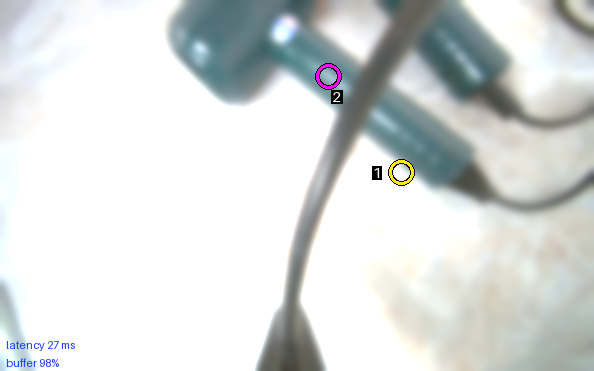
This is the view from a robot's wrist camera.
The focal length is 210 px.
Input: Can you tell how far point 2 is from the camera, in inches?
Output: Roughly 6.1 inches
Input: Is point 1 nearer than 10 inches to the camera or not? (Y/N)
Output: Y
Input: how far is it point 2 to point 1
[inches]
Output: Roughly 3.6 inches
